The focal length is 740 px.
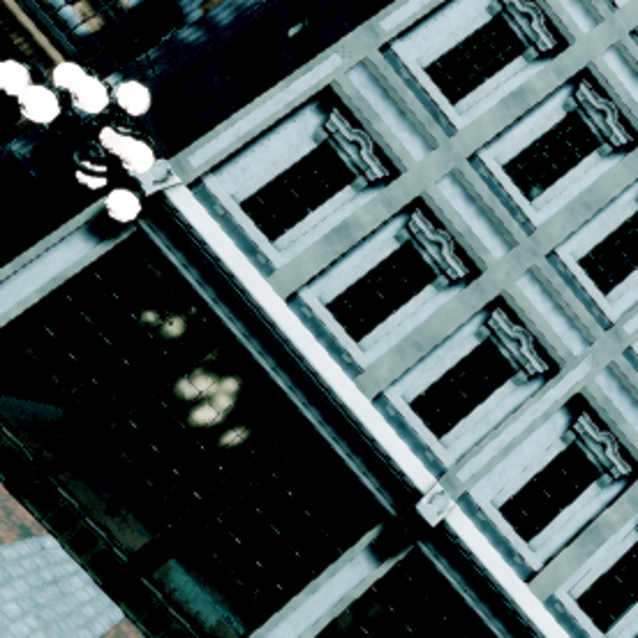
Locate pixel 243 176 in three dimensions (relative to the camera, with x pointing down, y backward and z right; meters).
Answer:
(-1.69, -9.95, -0.82)

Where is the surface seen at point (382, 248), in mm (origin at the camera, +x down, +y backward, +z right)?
(-868, -9749, 869)

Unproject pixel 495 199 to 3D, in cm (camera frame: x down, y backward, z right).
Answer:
(-153, -970, 234)

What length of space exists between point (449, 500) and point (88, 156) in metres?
5.28

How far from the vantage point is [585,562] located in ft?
29.4

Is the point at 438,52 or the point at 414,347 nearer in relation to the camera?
the point at 414,347

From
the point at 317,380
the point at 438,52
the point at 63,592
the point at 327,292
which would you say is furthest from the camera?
the point at 438,52

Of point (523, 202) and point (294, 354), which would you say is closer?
point (294, 354)

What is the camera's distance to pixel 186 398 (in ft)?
30.8

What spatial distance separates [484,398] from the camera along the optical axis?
939 cm

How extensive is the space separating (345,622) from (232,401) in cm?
304

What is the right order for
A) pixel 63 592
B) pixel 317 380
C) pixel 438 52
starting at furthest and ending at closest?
pixel 438 52 → pixel 317 380 → pixel 63 592

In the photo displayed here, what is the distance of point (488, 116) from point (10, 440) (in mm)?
7017

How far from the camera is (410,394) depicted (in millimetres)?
9373

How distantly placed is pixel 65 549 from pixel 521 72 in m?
8.31

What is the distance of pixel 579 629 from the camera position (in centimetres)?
878

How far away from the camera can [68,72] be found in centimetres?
668

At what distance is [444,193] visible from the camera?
979 cm

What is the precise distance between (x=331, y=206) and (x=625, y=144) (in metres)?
4.14

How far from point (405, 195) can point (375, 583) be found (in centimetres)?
491

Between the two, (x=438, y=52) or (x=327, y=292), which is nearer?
(x=327, y=292)

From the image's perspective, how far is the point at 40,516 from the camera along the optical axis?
9.13 meters

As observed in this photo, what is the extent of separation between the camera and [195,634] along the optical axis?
881 centimetres
